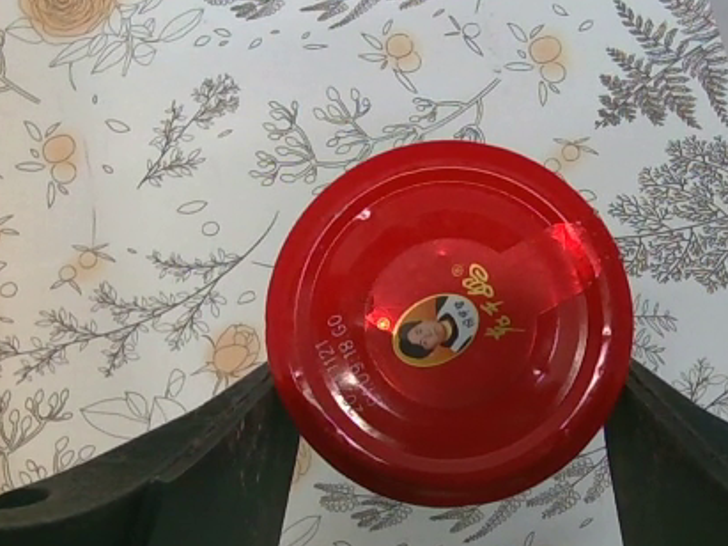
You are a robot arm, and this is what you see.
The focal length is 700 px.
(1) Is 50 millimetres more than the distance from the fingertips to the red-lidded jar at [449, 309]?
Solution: yes
